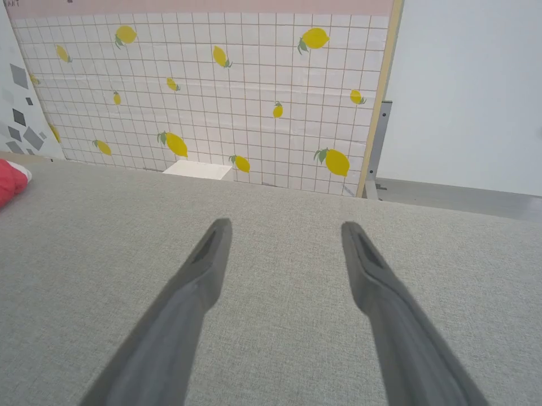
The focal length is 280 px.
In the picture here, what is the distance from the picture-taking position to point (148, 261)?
307 mm

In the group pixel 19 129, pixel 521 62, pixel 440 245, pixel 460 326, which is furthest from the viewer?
pixel 19 129

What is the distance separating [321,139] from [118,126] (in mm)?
761

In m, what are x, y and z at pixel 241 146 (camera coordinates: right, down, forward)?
(-0.099, -0.195, 0.970)

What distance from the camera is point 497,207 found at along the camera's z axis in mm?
1028

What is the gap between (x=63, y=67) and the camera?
0.976m

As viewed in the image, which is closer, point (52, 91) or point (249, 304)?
point (249, 304)

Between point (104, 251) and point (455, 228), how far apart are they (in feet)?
1.457

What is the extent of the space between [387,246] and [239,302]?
189 millimetres

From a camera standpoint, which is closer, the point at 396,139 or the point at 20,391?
the point at 20,391

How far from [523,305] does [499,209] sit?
3.231 feet

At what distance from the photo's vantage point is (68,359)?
8.70 inches

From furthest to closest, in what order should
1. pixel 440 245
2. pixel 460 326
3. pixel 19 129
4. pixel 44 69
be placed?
pixel 19 129 > pixel 44 69 > pixel 440 245 > pixel 460 326

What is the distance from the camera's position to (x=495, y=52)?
78.6 centimetres

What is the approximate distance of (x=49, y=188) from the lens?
45.1cm

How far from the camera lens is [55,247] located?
326 mm

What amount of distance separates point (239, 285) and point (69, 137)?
123.0 cm

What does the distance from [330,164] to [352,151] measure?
0.275 ft

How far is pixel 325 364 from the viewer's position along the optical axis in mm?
217

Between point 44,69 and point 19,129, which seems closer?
point 44,69

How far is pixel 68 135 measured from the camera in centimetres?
114.4

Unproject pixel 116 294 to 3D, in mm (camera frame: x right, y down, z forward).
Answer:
(-149, 88, 270)

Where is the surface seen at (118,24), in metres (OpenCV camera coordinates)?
(-0.468, -0.552, 0.847)
